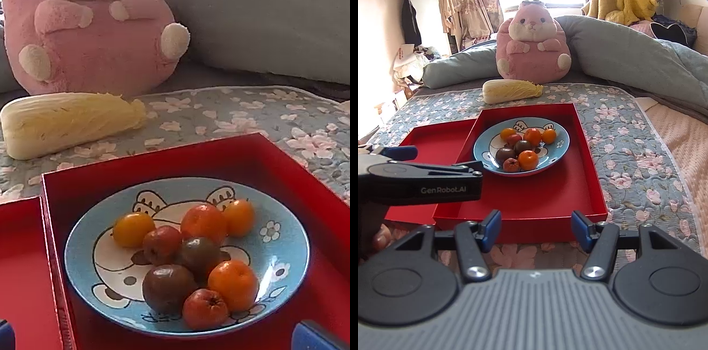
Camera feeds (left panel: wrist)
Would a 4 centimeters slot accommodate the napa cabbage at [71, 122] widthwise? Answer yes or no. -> no
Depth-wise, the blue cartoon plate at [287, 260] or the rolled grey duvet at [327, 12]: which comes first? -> the blue cartoon plate
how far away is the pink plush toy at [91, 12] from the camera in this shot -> 64.1 centimeters
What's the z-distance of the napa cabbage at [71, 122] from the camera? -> 55.1 centimeters
